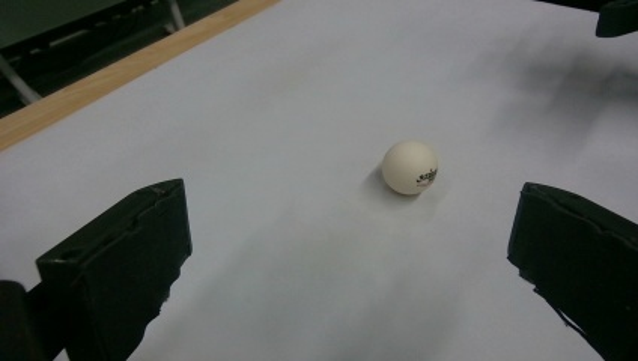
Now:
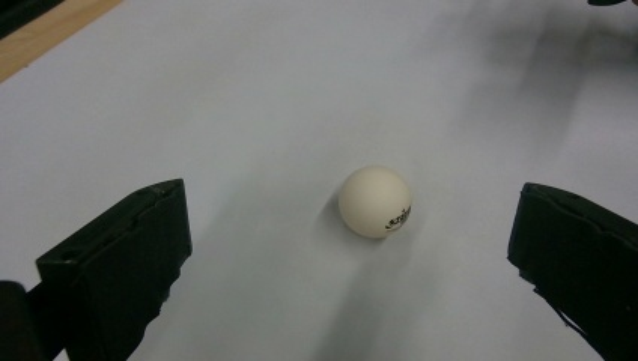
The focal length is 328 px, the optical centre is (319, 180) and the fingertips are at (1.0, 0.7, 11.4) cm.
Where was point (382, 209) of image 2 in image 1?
[414, 168]
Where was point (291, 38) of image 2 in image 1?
[353, 61]
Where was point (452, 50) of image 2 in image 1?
[490, 77]
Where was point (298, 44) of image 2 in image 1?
[359, 65]
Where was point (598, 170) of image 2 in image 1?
[609, 174]
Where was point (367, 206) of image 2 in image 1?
[402, 165]
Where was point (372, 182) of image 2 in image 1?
[406, 148]
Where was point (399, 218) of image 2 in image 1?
[427, 175]
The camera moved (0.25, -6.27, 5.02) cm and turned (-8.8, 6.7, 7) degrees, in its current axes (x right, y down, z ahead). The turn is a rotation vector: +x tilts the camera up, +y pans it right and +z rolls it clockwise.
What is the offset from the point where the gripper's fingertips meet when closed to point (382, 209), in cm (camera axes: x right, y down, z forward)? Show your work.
In image 1: (414, 168)
Lens distortion: small
Without the rotation = (414, 168) rotated by (8.8, -6.7, -7) degrees = (370, 109)
Parallax in y = 109 - 209 = -100 px
Pixels from centre = 109 - 180 = -71 px
Depth = (focal length · move down - pixels from centre · move ahead) / parallax = (328 · (-6.27) - (-71) · 5.02) / (-100) = (-2056.56 - (-356.42)) / (-100) = -1700.14 / (-100) = 17.0 cm
Right of the camera = (x - centre x) · depth / focal length = (382 - 319) · 17.0 / 328 = 3.3 cm
Down from the camera = (y - centre y) · depth / focal length = (209 - 180) · 17.0 / 328 = 1.5 cm
From the fingertips = (right, down, depth) - fingertips = (3.3, 1.5, 17.0) - (1.0, 0.7, 11.4) = (2.3, 0.8, 5.6) cm
If I closed now, would that point be between the fingertips? no
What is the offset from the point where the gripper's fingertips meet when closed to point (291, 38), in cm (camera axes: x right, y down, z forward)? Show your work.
In image 1: (353, 61)
Lens distortion: small
Without the rotation = (353, 61) rotated by (8.8, -6.7, -7) degrees = (297, -1)
Parallax in y = -1 - 38 = -39 px
Pixels from centre = -1 - 180 = -181 px
Depth = (focal length · move down - pixels from centre · move ahead) / parallax = (328 · (-6.27) - (-181) · 5.02) / (-39) = (-2056.56 - (-908.62)) / (-39) = -1147.94 / (-39) = 29.4 cm
Right of the camera = (x - centre x) · depth / focal length = (291 - 319) · 29.4 / 328 = -2.5 cm
Down from the camera = (y - centre y) · depth / focal length = (38 - 180) · 29.4 / 328 = -12.7 cm
From the fingertips = (right, down, depth) - fingertips = (-2.5, -12.7, 29.4) - (1.0, 0.7, 11.4) = (-3.5, -13.4, 18.0) cm
If I closed now, would that point be between the fingertips? no
